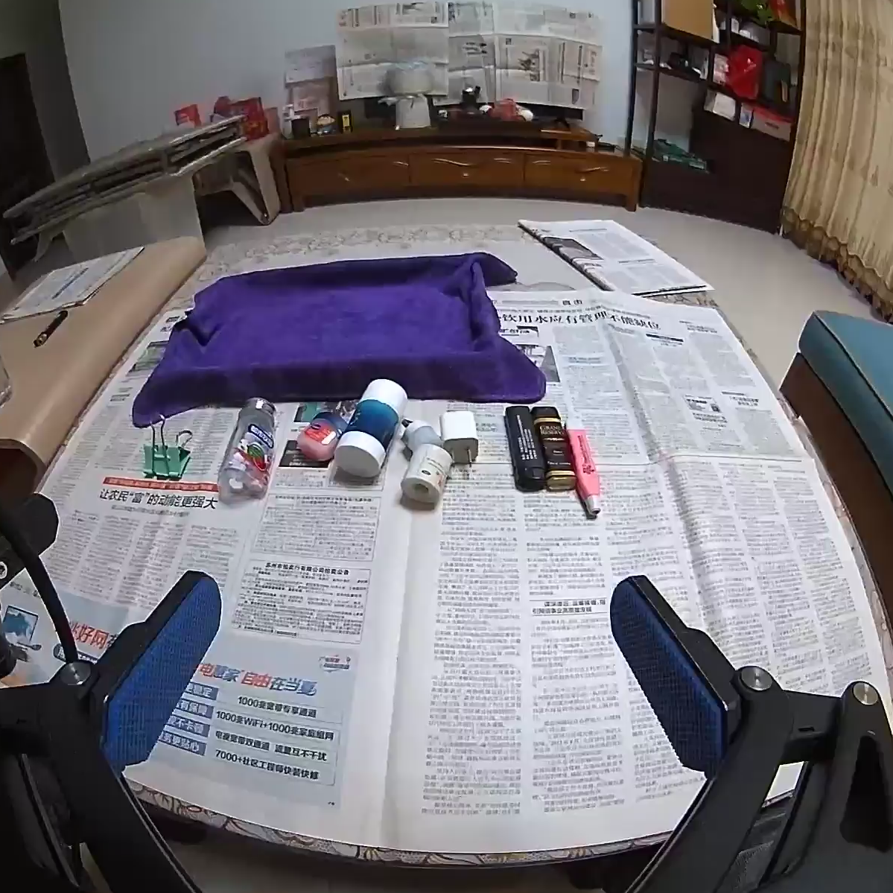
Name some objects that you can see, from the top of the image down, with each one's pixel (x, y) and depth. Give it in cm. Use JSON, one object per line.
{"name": "purple towel", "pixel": [429, 325], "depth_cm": 46.7}
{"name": "white power adapter", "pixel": [459, 436], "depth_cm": 33.1}
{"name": "pink highlighter", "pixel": [318, 442], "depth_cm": 34.4}
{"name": "blue white bottle", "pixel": [360, 451], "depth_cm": 31.9}
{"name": "green binder clip", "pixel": [161, 460], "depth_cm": 36.4}
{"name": "black marker", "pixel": [527, 461], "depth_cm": 32.8}
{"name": "clear plastic bottle", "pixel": [244, 472], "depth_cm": 31.9}
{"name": "pink highlighter", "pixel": [588, 484], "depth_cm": 31.0}

